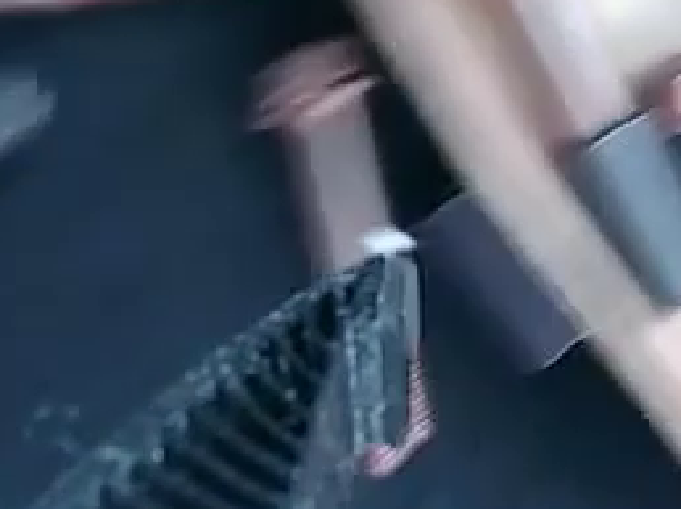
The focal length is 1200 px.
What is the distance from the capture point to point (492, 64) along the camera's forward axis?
0.674ft

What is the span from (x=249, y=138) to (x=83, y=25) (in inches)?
1.40

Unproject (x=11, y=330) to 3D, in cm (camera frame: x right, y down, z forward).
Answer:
(-5.9, 1.3, 22.8)

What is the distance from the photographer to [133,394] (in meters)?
0.23

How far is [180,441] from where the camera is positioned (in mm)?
105

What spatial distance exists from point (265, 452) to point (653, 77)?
129 millimetres

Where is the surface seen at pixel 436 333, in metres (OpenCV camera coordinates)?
(0.018, 0.015, 0.231)

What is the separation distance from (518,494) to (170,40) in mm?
109

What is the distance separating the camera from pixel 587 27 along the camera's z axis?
0.20 metres

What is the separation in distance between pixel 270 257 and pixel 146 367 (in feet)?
0.10

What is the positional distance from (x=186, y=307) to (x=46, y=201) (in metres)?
0.03

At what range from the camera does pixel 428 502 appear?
9.33 inches

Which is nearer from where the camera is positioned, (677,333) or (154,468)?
(154,468)

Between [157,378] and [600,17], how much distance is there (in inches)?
4.12

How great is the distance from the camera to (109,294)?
0.746ft

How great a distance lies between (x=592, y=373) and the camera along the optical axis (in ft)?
0.77

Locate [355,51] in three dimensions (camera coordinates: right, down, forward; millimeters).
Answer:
(2, -36, 214)

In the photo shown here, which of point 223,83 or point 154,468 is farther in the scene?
point 223,83

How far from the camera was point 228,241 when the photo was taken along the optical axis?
0.23m

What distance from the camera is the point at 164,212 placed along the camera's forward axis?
0.737 feet
